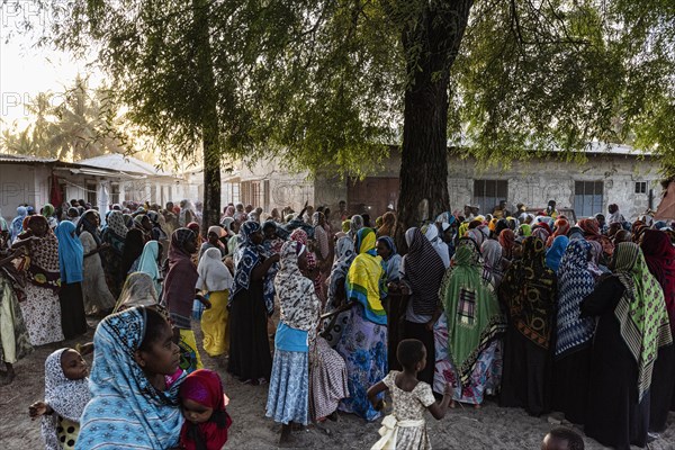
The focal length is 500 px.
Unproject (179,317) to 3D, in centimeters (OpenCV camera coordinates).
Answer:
(-161, 94, 511)

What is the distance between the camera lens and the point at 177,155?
24.6ft

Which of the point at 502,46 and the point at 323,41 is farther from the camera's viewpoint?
the point at 502,46

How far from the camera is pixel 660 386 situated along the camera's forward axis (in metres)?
4.99

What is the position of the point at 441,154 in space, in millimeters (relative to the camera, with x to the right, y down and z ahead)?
(1581, -1068, 7625)

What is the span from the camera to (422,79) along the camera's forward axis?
7387mm

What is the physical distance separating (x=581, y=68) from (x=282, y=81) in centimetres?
462

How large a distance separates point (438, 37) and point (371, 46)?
1351 millimetres

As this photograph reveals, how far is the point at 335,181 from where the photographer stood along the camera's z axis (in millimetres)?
16750

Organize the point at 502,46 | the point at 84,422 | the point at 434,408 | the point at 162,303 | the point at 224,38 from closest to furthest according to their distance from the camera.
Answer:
1. the point at 84,422
2. the point at 434,408
3. the point at 162,303
4. the point at 224,38
5. the point at 502,46

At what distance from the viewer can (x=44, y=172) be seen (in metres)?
18.0

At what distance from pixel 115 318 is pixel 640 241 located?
483 centimetres

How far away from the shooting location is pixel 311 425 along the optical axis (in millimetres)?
4938

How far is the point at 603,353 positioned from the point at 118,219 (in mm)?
7129

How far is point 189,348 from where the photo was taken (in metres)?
4.68

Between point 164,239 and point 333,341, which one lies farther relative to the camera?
point 164,239

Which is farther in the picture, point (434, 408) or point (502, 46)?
point (502, 46)

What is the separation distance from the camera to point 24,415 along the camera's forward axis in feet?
17.0

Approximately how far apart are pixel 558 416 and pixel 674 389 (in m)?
1.24

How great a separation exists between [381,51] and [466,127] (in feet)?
17.2

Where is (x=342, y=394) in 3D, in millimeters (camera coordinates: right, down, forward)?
(50, 1668, 4945)

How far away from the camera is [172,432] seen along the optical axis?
2.21 m

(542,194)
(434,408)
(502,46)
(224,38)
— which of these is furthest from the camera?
(542,194)
